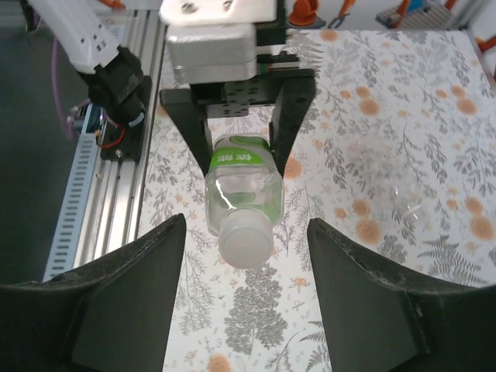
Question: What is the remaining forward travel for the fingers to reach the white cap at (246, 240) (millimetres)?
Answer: 6 millimetres

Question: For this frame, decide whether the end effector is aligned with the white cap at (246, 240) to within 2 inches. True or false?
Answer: true

